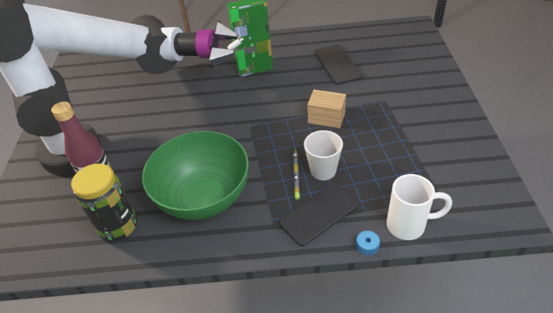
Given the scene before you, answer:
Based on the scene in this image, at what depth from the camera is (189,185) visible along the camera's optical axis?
93.4cm

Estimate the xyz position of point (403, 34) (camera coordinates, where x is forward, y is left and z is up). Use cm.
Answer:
(126.0, -34.5, 33.2)

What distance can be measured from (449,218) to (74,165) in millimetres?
684

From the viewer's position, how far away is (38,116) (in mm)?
879

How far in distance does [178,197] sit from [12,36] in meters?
0.40

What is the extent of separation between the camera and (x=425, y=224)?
31.76 inches

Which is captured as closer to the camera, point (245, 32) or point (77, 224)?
point (77, 224)

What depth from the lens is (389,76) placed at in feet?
3.73

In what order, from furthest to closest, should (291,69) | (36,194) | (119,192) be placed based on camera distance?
(291,69), (36,194), (119,192)

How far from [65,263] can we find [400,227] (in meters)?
0.60

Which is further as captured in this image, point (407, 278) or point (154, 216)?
point (407, 278)

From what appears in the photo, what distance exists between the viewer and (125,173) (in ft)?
3.20

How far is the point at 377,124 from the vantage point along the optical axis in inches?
40.20

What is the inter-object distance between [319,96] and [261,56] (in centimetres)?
22.4

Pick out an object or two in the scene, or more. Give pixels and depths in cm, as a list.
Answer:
- bowl [196,175]: 94.7 cm
- phone [338,64]: 117.1 cm
- mug [409,215]: 76.5 cm
- jar [104,201]: 77.6 cm

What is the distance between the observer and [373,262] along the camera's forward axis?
79.8 centimetres

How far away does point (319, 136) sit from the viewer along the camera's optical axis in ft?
3.00

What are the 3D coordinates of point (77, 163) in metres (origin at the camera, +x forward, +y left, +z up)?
(0.827, 0.354, -0.013)
